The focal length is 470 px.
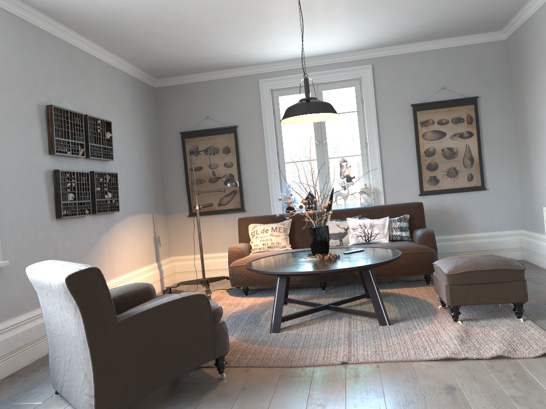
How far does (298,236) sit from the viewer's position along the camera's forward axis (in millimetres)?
5465

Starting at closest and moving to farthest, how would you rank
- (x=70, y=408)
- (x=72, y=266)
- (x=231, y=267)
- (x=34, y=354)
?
(x=72, y=266) → (x=70, y=408) → (x=34, y=354) → (x=231, y=267)

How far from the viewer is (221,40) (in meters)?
5.01

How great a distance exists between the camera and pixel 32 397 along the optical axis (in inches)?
110

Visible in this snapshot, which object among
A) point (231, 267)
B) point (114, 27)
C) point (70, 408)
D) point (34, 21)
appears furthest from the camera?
point (231, 267)

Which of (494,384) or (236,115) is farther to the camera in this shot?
(236,115)

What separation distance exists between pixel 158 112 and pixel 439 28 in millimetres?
3645

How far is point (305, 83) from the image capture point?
391cm

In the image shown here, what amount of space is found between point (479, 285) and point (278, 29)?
312 centimetres

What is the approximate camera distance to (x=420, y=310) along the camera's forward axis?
12.6ft

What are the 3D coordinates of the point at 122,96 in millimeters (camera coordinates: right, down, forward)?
(-1718, -1201, 5413)

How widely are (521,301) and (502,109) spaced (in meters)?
3.21

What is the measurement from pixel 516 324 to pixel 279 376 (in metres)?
1.72

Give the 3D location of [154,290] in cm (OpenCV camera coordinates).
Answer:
(-79, 60, 317)

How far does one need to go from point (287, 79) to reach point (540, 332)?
417cm

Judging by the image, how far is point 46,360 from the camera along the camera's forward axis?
3.48m

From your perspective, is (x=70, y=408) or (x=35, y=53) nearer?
(x=70, y=408)

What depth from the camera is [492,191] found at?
226 inches

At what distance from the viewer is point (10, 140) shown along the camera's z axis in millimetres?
3516

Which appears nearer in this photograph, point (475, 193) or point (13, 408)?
point (13, 408)

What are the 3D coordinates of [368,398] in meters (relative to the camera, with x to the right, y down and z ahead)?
(0.47, 0.98, 2.36)

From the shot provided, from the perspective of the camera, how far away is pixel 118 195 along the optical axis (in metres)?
4.96

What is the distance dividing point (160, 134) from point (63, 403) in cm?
427
